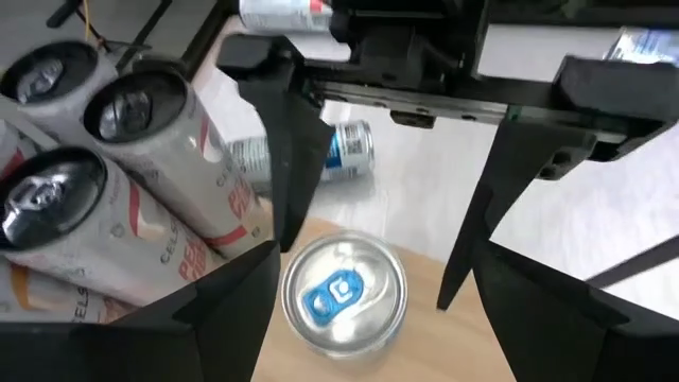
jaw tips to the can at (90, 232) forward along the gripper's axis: 3.5 cm
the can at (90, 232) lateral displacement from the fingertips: left: 11.8 cm
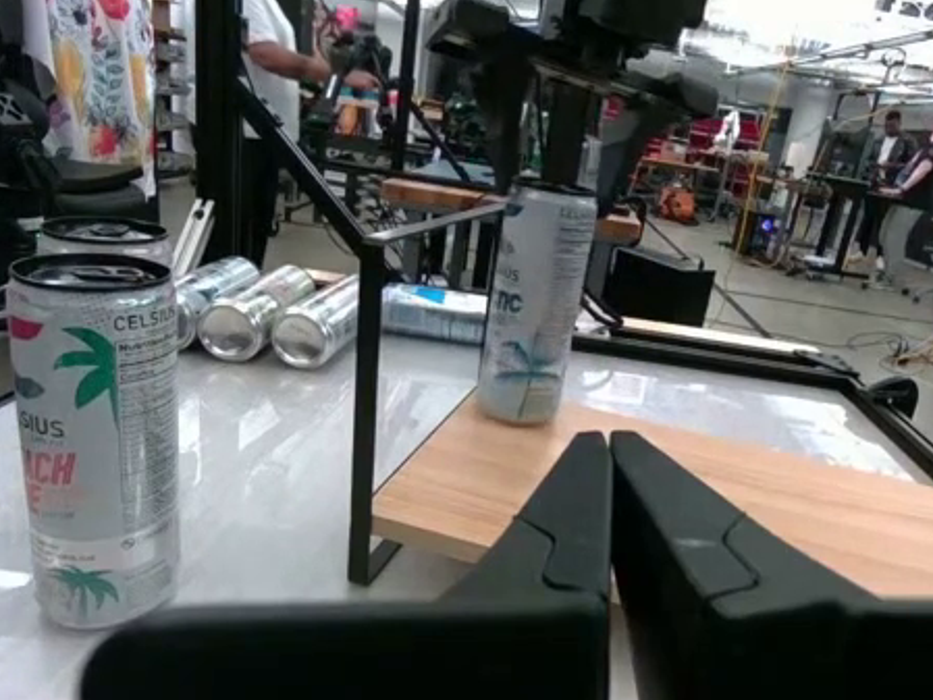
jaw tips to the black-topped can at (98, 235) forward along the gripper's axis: 20.7 cm
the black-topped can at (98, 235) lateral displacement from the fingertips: left: 21.4 cm
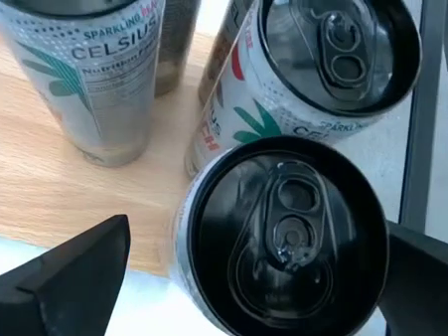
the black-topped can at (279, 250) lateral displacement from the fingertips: right: 0.9 cm
